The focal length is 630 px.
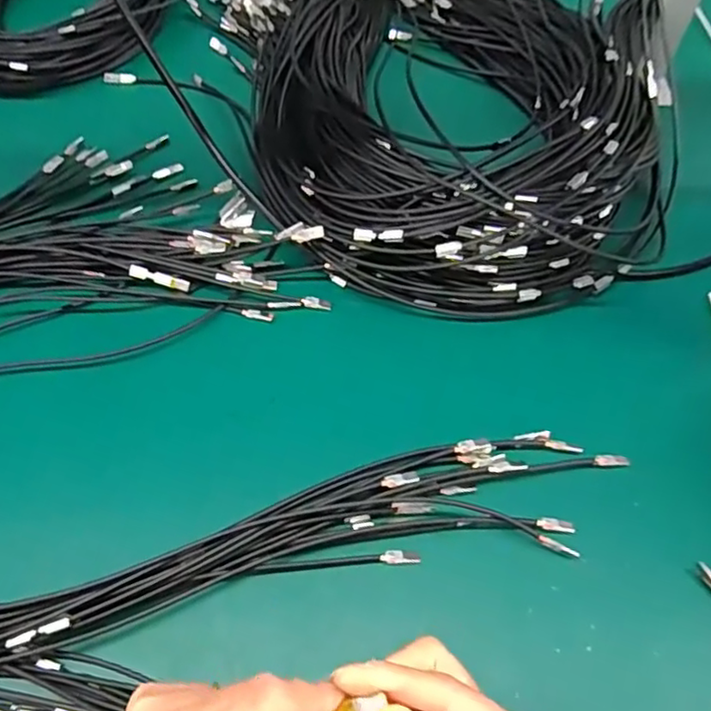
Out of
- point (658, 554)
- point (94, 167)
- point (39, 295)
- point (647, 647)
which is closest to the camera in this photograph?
point (647, 647)

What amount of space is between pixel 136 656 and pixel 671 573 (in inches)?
12.72

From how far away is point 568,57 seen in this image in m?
0.627

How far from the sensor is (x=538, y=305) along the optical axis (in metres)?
0.497

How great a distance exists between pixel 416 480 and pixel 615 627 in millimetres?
139

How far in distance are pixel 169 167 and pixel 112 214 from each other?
0.246 feet

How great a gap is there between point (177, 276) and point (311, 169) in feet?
0.455

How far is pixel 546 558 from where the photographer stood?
1.262 ft

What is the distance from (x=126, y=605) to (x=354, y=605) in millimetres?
134

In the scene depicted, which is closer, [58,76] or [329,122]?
[329,122]

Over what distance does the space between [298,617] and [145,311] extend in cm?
27.0

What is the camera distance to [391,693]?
0.220m

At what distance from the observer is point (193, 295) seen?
1.661 ft

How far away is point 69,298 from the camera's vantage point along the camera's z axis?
1.641 feet

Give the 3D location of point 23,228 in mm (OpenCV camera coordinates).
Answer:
(-287, -108, 530)

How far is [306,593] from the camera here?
0.366 meters

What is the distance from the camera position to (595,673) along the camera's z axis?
1.153 ft

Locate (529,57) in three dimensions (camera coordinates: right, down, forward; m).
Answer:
(0.160, -0.278, 0.651)

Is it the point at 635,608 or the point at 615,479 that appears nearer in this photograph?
the point at 635,608

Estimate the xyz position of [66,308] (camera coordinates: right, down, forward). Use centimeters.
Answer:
(-23.5, -3.7, 49.6)

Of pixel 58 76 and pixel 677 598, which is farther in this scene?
pixel 58 76

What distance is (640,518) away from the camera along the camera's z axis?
0.410 m

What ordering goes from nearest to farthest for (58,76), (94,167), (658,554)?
(658,554) < (94,167) < (58,76)
